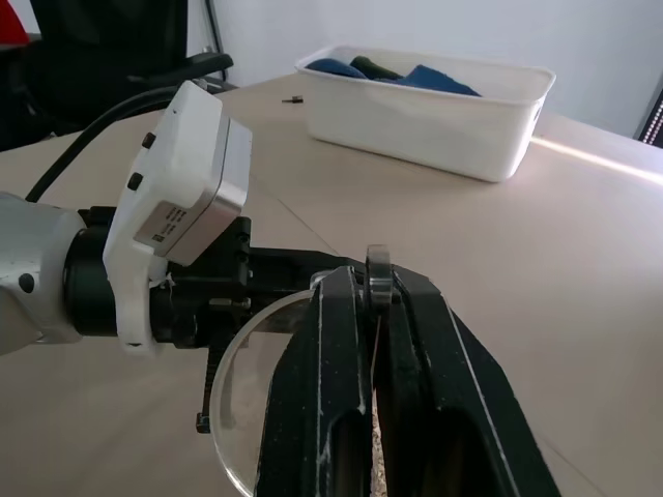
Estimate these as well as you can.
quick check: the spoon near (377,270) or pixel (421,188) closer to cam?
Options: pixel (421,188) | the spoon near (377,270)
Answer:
the spoon near (377,270)
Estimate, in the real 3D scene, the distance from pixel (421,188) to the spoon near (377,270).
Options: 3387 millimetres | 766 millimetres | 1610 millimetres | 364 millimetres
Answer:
364 millimetres
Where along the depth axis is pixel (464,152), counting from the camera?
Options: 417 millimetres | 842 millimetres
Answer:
417 millimetres
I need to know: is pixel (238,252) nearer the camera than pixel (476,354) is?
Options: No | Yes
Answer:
No
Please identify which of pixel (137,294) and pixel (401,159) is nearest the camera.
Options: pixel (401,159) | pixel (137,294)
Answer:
pixel (137,294)
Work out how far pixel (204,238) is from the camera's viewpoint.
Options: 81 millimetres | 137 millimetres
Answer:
137 millimetres
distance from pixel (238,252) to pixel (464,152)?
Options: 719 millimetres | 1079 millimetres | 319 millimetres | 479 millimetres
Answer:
319 millimetres
